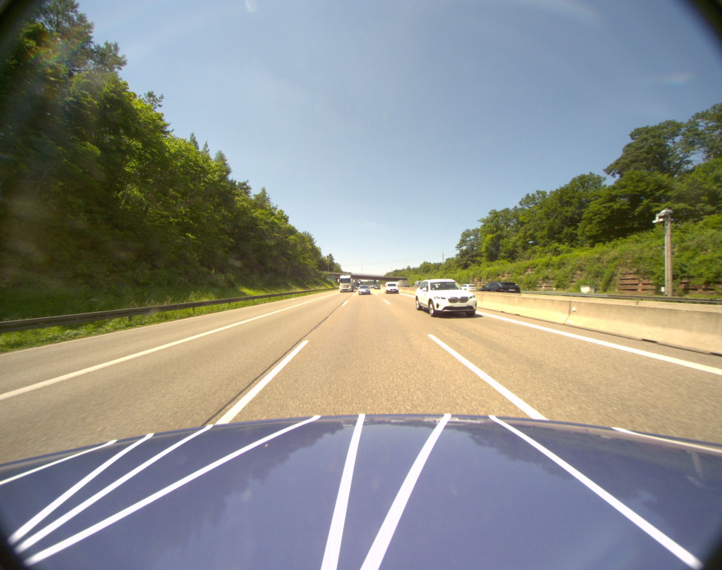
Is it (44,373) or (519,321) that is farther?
(519,321)

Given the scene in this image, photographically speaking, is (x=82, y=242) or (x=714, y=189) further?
(x=714, y=189)

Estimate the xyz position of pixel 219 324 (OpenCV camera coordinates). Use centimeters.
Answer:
(-650, 167, 1154)

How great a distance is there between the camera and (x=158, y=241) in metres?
21.7

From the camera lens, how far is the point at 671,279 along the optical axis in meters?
24.3

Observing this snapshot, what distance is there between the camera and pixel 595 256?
1309 inches

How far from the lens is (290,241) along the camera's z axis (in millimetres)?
62824

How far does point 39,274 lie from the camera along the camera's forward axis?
12630 millimetres

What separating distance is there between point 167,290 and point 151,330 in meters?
8.72

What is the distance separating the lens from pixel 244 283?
33242 mm

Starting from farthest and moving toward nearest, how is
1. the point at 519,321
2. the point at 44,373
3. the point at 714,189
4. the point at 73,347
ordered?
the point at 714,189, the point at 519,321, the point at 73,347, the point at 44,373

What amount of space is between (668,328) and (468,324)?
4.91 metres

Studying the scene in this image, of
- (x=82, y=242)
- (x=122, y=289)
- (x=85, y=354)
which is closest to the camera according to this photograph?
(x=85, y=354)

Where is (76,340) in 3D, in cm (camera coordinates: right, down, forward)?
(-941, 173, 835)

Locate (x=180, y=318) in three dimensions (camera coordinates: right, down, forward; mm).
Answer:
(-9330, 1590, 12983)

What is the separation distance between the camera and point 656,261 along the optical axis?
84.6 ft

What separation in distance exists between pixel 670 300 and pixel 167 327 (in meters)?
35.2

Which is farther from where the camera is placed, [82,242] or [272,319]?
[82,242]

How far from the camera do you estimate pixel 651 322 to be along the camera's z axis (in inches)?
229

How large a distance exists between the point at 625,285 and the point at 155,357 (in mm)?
41943

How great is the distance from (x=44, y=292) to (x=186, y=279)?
1197cm

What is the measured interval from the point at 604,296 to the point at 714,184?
99.2 feet

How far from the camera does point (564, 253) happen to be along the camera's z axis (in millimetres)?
39855
